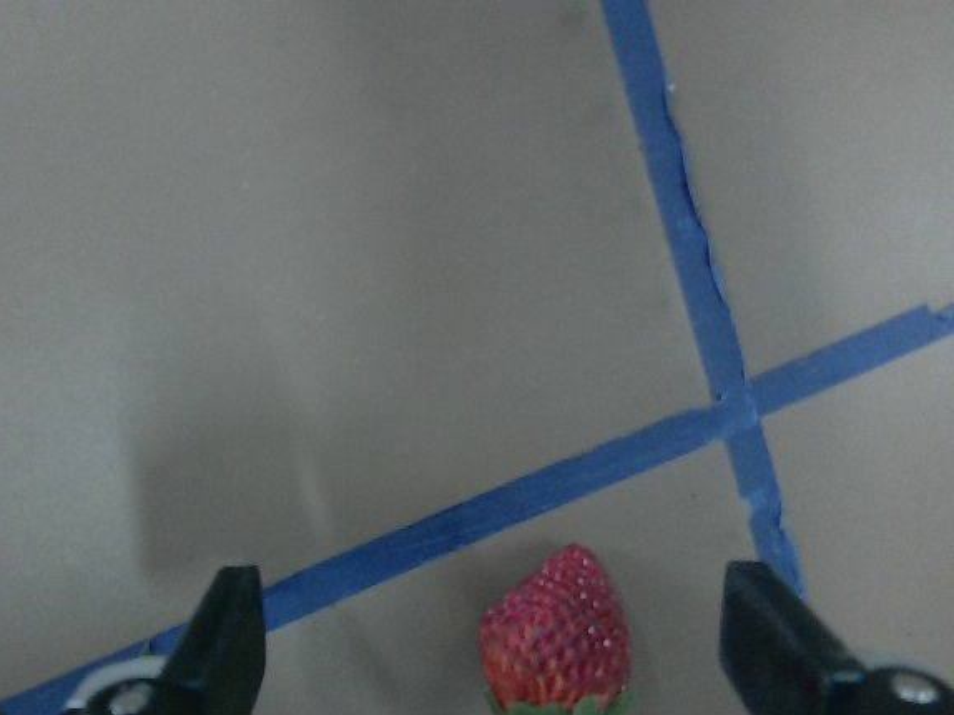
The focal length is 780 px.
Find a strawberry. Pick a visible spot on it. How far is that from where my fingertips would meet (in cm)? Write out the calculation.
Where the fingertips would meet: pixel (491, 585), depth ≈ 15.9 cm
Strawberry: pixel (552, 641), depth ≈ 14.9 cm
Ahead = object depth − fingertip depth = 14.9 − 15.9 = -1.0 cm
Right of the fingertips ≈ 1.1 cm
Down from the fingertips ≈ 0.8 cm
Straight-line distance = √(ahead² + right² + down²) = √((-1.0)² + 1.1² + 0.8²) = 1.7 cm
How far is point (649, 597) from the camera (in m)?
0.18
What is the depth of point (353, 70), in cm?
15.0
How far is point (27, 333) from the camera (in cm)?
14.6
